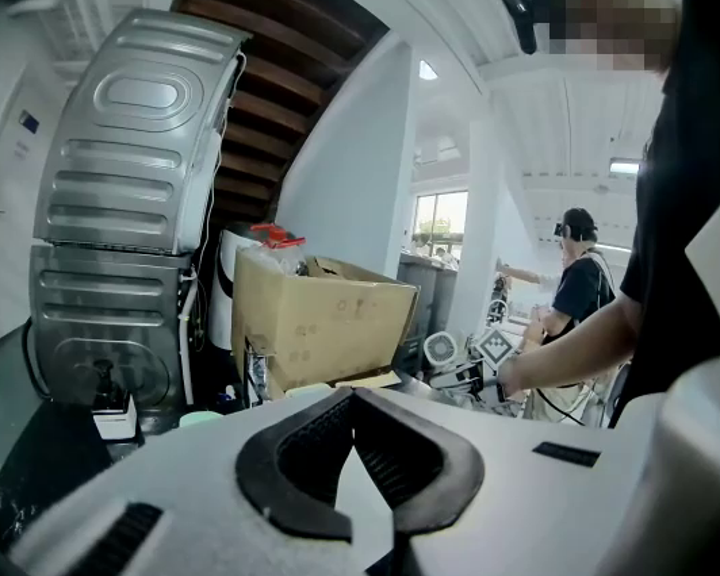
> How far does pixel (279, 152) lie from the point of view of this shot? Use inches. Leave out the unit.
59.8
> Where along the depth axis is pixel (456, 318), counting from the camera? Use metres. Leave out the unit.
1.486
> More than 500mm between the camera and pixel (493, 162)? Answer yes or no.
Yes
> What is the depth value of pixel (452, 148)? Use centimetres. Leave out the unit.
223.2
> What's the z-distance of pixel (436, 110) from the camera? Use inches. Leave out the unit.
64.6
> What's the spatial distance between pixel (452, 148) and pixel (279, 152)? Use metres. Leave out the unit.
2.133
